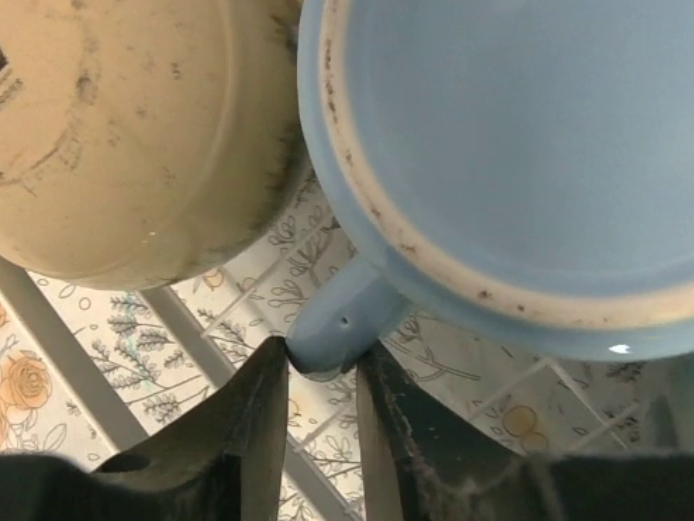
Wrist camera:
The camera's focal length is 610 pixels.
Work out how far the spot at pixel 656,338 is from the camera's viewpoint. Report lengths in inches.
3.9in.
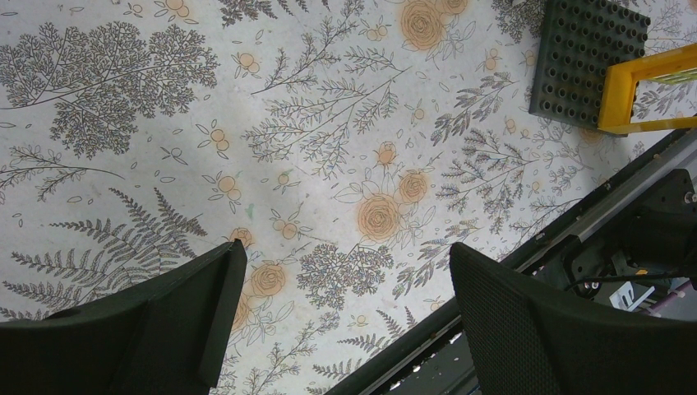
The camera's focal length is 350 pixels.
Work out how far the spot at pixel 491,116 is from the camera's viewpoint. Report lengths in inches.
13.2in.
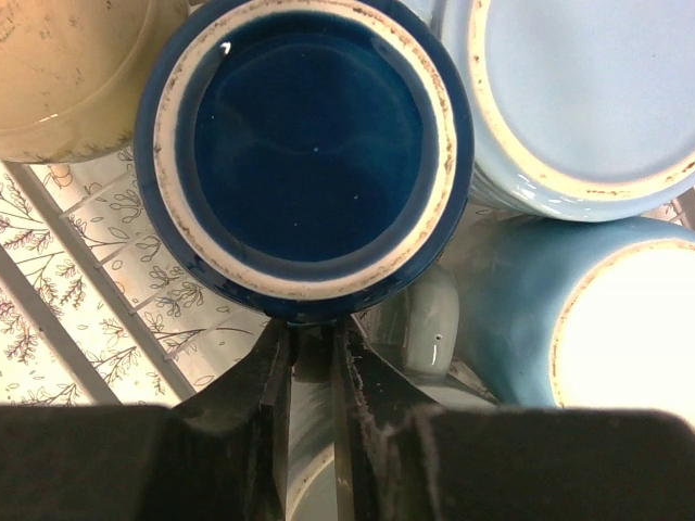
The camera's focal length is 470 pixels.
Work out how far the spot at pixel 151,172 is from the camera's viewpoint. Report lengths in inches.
4.3in.
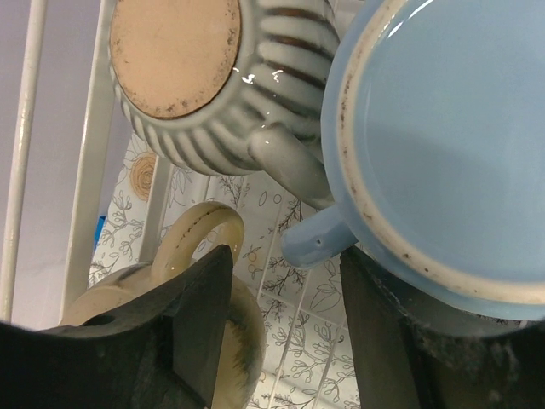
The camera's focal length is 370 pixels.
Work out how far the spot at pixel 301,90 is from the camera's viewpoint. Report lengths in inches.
5.2in.
